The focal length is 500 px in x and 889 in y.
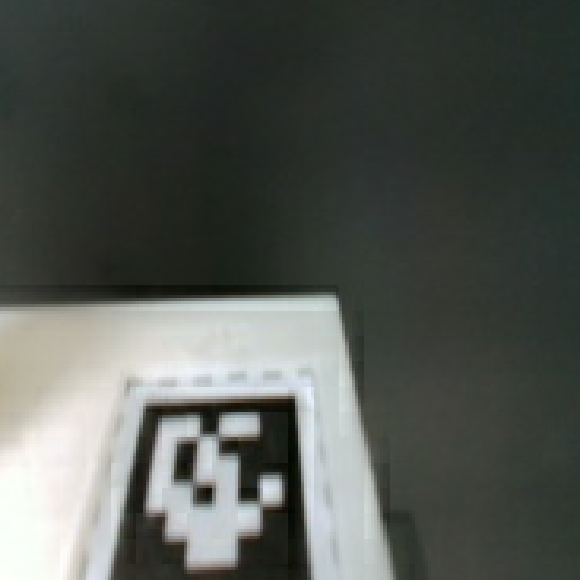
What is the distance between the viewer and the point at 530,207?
0.13m

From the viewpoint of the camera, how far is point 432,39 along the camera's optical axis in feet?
0.40

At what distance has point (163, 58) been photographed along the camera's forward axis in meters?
0.12

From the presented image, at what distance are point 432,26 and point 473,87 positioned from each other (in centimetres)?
1.4

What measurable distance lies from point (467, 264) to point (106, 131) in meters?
0.10

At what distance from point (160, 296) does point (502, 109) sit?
92 mm

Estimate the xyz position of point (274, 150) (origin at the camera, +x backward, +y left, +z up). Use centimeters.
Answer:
(-12.7, 0.4, 2.0)

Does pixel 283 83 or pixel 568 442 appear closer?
pixel 283 83

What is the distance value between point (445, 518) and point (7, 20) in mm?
141

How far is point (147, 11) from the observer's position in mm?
118

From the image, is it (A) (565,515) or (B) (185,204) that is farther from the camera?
(A) (565,515)

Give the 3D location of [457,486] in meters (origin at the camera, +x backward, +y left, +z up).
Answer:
(-0.151, -0.050, -0.033)

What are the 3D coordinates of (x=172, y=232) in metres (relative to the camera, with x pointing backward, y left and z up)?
(-0.130, 0.031, 0.008)

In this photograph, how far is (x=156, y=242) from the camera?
131mm

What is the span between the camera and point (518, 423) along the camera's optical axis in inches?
5.79

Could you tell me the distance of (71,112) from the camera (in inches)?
4.81

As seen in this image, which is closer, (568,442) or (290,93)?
(290,93)

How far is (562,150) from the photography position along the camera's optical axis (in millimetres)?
130

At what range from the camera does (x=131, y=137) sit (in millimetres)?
124

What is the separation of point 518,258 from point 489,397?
24 millimetres

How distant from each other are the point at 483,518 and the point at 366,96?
82mm
